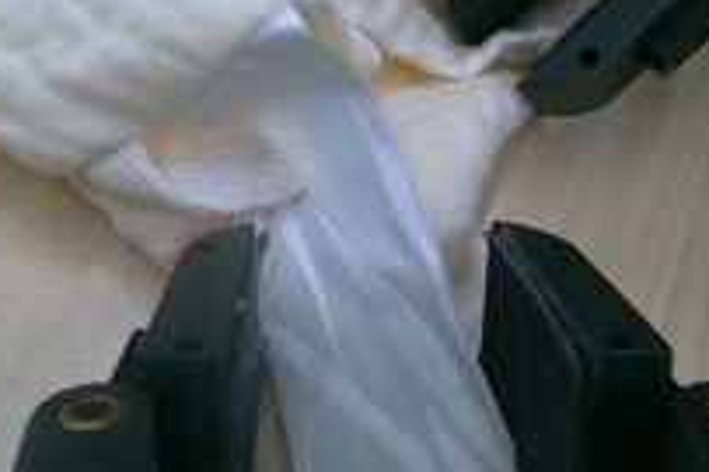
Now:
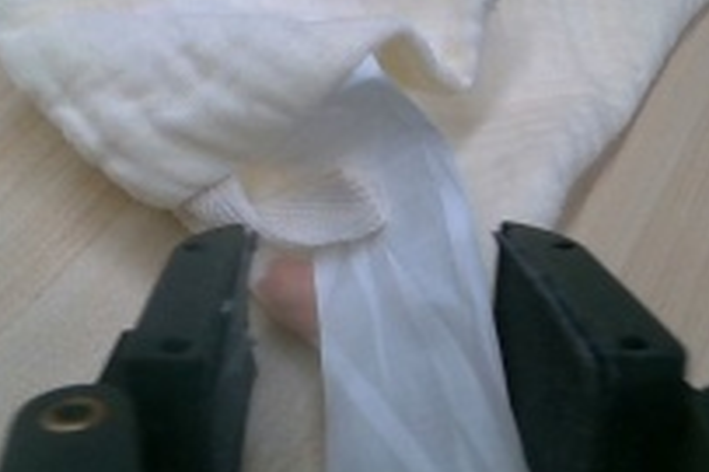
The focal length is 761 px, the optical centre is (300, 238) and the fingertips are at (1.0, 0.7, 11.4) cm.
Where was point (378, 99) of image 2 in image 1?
[297, 51]
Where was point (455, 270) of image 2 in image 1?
[399, 231]
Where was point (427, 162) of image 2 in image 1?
[354, 117]
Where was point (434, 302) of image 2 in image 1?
[380, 266]
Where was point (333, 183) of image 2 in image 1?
[249, 144]
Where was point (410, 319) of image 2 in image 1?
[355, 285]
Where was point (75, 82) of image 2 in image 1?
out of view
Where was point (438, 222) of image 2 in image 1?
[373, 180]
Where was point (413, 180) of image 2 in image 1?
[340, 136]
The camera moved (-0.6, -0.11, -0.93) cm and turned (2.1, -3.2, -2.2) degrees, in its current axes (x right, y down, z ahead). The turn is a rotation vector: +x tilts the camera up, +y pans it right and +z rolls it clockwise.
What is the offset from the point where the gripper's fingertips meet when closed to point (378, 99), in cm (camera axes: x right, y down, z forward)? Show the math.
Match in image 1: (297, 51)
Lens distortion: small
Corrected for the turn = (297, 51) rotated by (-2.1, 3.2, 2.2) degrees = (346, 81)
Disparity in x = 346 - 378 = -32 px
Pixels from centre = 346 - 300 = 46 px
Depth = (focal length * move right - pixels from centre * move ahead) / disparity = (761 * (-0.6) - 46 * (-0.93)) / (-32) = (-456.6 - (-42.78)) / (-32) = -413.82 / (-32) = 12.9 cm
Right of the camera = (x - centre x) * depth / focal length = (378 - 300) * 12.9 / 761 = 1.3 cm
Down from the camera = (y - centre y) * depth / focal length = (99 - 238) * 12.9 / 761 = -2.4 cm
From the fingertips = (right, down, depth) - fingertips = (1.3, -2.4, 12.9) - (1.0, 0.7, 11.4) = (0.3, -3.1, 1.5) cm
If I closed now, would that point be between the fingertips? no
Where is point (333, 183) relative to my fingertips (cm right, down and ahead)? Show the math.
Match in image 1: (249, 144)
Lens distortion: small
Corrected for the turn = (249, 144) rotated by (-2.1, 3.2, 2.2) degrees = (295, 171)
Disparity in x = 295 - 333 = -38 px
Pixels from centre = 295 - 300 = -5 px
Depth = (focal length * move right - pixels from centre * move ahead) / disparity = (761 * (-0.6) - (-5) * (-0.93)) / (-38) = (-456.6 - 4.65) / (-38) = -461.25 / (-38) = 12.1 cm
Right of the camera = (x - centre x) * depth / focal length = (333 - 300) * 12.1 / 761 = 0.5 cm
Down from the camera = (y - centre y) * depth / focal length = (183 - 238) * 12.1 / 761 = -0.9 cm
From the fingertips = (right, down, depth) - fingertips = (0.5, -0.9, 12.1) - (1.0, 0.7, 11.4) = (-0.5, -1.6, 0.7) cm
If I closed now, would that point be between the fingertips? maybe
